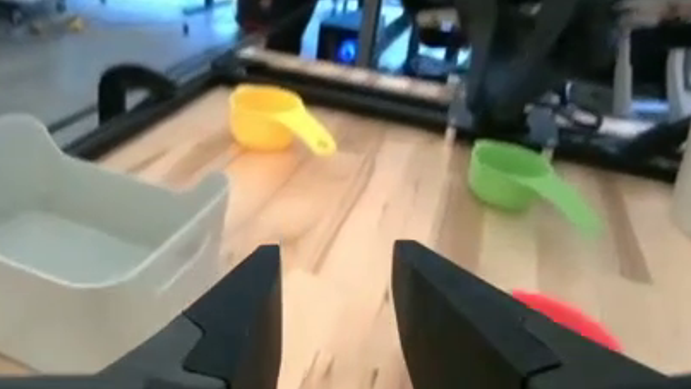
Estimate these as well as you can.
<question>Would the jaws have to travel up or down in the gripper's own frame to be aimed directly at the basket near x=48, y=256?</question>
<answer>Move the gripper down.</answer>
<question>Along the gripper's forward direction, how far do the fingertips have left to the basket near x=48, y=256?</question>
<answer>25.4 cm or so.</answer>
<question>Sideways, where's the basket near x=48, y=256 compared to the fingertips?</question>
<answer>For the basket near x=48, y=256: 18.0 cm left.</answer>
